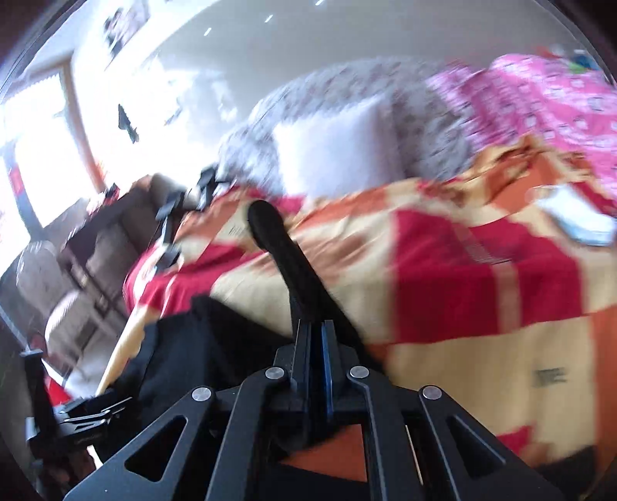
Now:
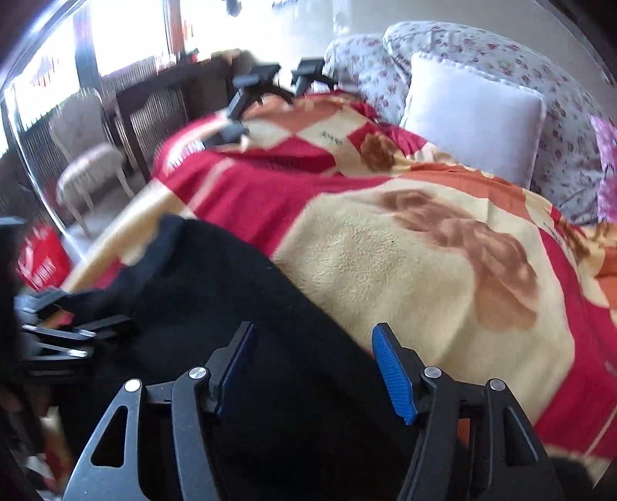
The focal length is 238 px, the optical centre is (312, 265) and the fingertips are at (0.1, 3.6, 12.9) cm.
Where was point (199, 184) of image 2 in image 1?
[162, 297]
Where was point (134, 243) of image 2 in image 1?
[136, 344]
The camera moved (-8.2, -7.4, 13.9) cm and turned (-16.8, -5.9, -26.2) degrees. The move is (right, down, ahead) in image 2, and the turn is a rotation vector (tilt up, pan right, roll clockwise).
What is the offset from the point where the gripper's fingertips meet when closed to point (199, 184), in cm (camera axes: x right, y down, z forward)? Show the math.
Same point in image 1: (162, 297)
Lens distortion: too large to triangulate
Depth ≈ 22.7 cm
Right of the camera ≈ -12.3 cm
Down from the camera ≈ -8.8 cm
From the fingertips = (right, down, depth) - fingertips = (-12.3, -8.8, 22.7) - (0.1, 3.6, 12.9) = (-12.4, -12.4, 9.8) cm
Between the fingers? no
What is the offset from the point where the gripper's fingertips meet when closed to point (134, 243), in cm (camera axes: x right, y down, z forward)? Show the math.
Same point in image 1: (136, 344)
Lens distortion: too large to triangulate
Depth ≈ 21.8 cm
Right of the camera ≈ -20.7 cm
Down from the camera ≈ -2.5 cm
From the fingertips = (right, down, depth) - fingertips = (-20.7, -2.5, 21.8) - (0.1, 3.6, 12.9) = (-20.8, -6.1, 8.9) cm
Between the fingers? no
